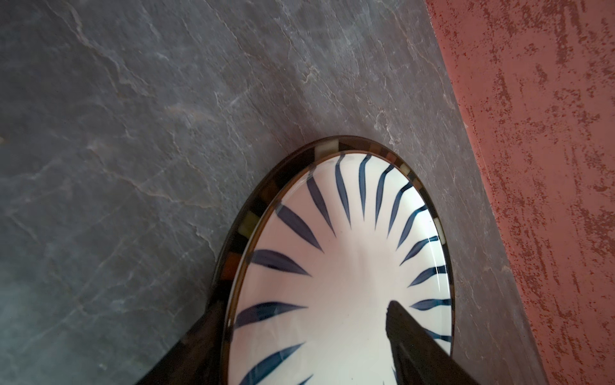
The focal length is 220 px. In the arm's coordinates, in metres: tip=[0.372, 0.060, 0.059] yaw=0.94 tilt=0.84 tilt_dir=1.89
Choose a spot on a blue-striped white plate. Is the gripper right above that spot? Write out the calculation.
Blue-striped white plate: pixel (344, 249)
Where the gripper would land: (278, 302)
Offset right in the picture ≈ 0.052 m
Offset up in the picture ≈ 0.024 m
Picture right, in the arm's axes = (cos(yaw), sin(yaw)) = (cos(0.94), sin(0.94)) = (0.590, 0.808)
Picture up, in the arm's axes = (-sin(yaw), cos(yaw)) = (-0.808, 0.590)
Move = offset right * picture right + offset up * picture up = 0.052 * (0.590, 0.808) + 0.024 * (-0.808, 0.590) = (0.011, 0.056) m
New position = tip + move = (0.372, 0.060) + (0.011, 0.056) = (0.383, 0.116) m
Distance to move = sqrt(0.011^2 + 0.056^2) = 0.057 m
Lined up (within 0.02 m)? 0.057 >= 0.02, so no
